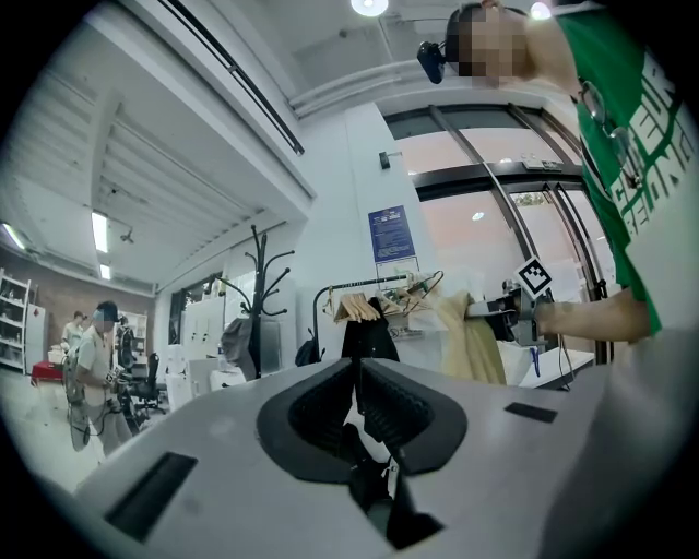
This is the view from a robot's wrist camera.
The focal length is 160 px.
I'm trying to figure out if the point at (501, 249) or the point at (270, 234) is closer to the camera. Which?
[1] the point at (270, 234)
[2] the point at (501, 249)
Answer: [2]
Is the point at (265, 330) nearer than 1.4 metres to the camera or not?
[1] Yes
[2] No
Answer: [1]
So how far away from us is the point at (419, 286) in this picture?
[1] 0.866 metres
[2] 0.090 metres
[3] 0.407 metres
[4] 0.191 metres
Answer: [1]
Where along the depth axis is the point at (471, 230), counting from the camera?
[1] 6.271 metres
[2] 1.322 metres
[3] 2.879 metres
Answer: [2]
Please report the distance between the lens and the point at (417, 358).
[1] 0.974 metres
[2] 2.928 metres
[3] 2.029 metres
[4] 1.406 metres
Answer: [1]
